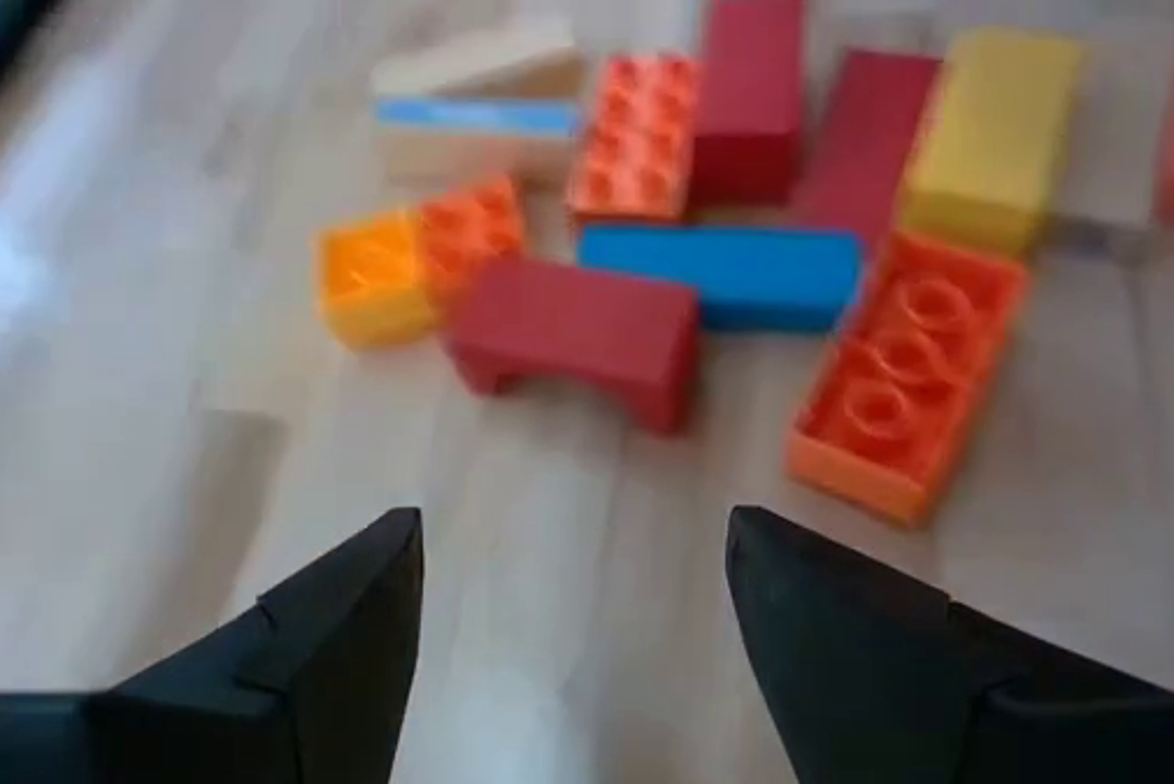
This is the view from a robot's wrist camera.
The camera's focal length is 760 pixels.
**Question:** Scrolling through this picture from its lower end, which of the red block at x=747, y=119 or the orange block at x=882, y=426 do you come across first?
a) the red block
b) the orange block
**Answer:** b

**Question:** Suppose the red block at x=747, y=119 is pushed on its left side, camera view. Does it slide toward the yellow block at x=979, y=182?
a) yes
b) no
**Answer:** a

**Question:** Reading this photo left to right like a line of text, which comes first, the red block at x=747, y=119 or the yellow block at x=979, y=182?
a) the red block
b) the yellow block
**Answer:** a

